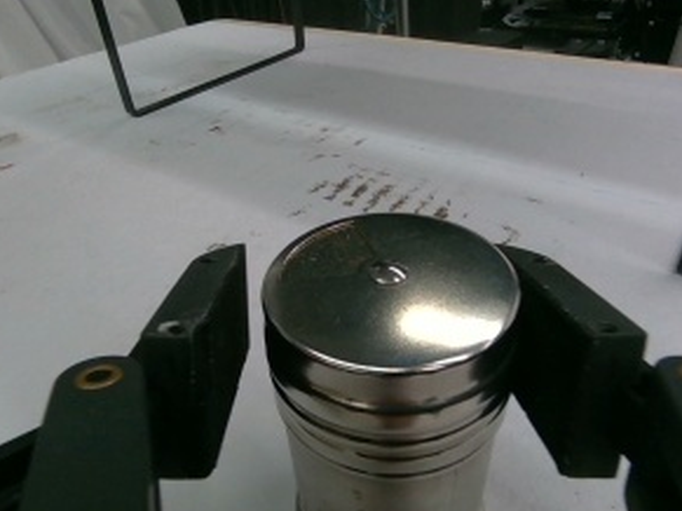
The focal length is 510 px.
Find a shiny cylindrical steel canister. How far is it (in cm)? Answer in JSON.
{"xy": [392, 296], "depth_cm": 7.9}
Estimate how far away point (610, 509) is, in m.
0.125
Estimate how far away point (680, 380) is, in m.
0.063
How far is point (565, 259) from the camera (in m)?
0.206
